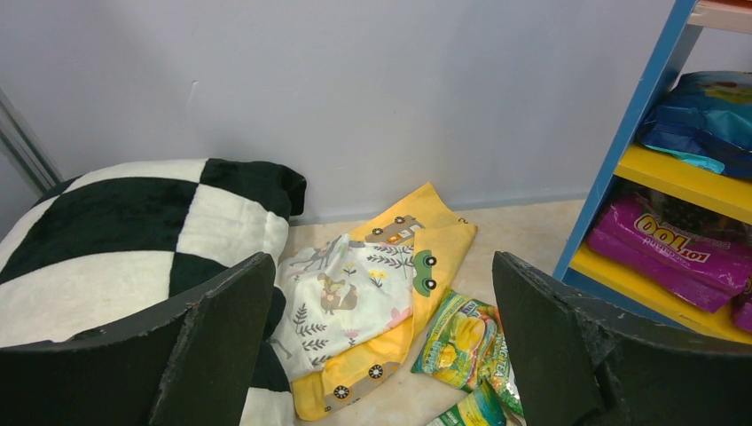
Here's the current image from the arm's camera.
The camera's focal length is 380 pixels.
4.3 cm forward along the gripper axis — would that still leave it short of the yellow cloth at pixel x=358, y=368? yep
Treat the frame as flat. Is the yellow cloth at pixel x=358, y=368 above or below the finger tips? below
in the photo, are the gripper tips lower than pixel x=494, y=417 nope
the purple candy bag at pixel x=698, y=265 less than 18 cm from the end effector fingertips nope
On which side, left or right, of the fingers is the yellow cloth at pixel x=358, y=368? left
